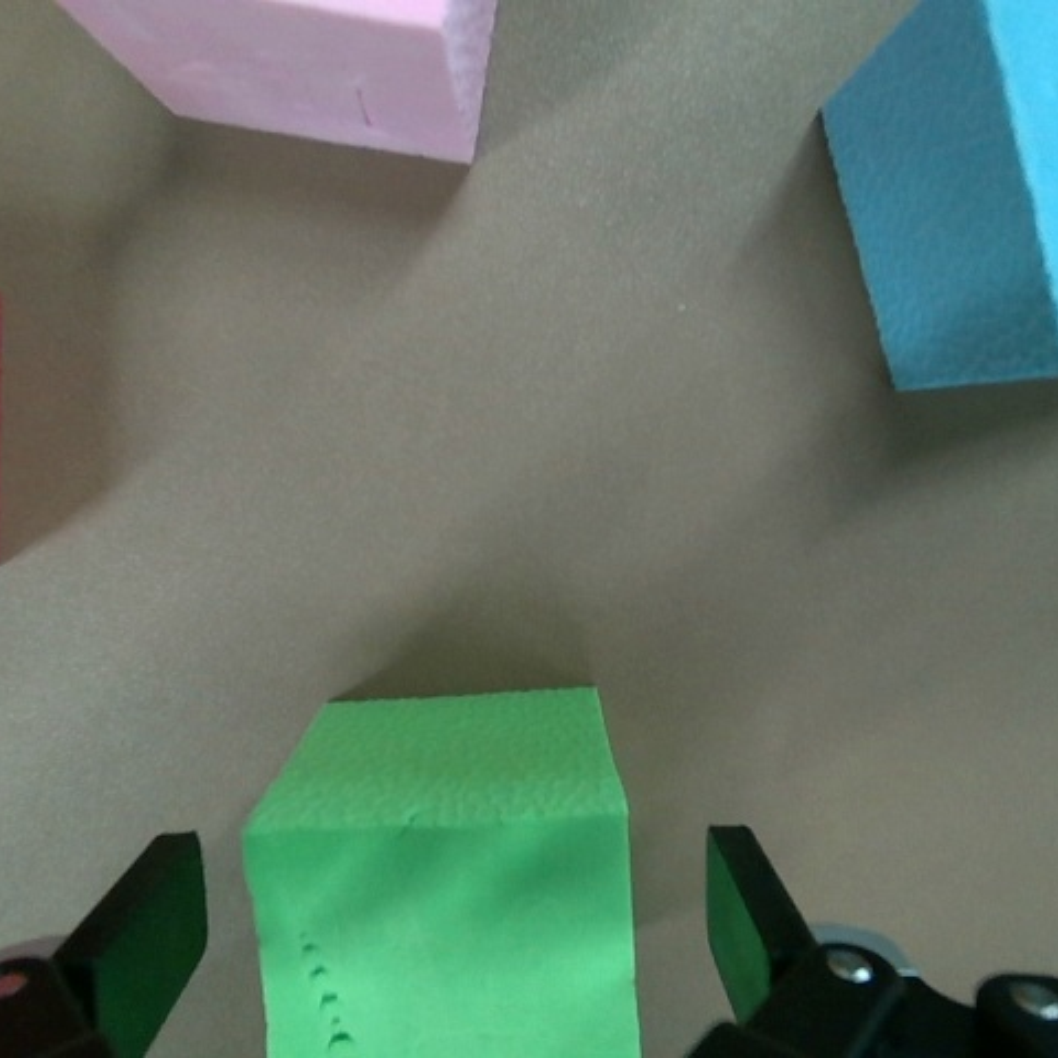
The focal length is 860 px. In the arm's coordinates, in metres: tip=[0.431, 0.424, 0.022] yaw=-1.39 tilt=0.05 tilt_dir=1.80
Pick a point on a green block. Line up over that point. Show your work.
Green block: at (437, 882)
Where the gripper would land: (455, 842)
Gap right in the image ≈ 0.001 m
Gap up in the image ≈ 0.012 m (as if seen from straight overhead; perspective puts the point's pixel below the landing spot)
Image right, in the arm's axes = (cos(yaw), sin(yaw)) = (cos(-1.39), sin(-1.39)) = (0.180, -0.984)
Image up, in the arm's axes = (-sin(yaw), cos(yaw)) = (0.984, 0.180)
Move = gap right × image right + gap up × image up = 0.001 × (0.180, -0.984) + 0.012 × (0.984, 0.180) = (0.012, 0.001) m
Target = tip + move = (0.431, 0.424) + (0.012, 0.001) = (0.443, 0.425) m
Distance to move = √(0.012² + 0.001²) = 0.012 m
Lined up before the move (within 0.02 m)? 0.012 < 0.02, so yes
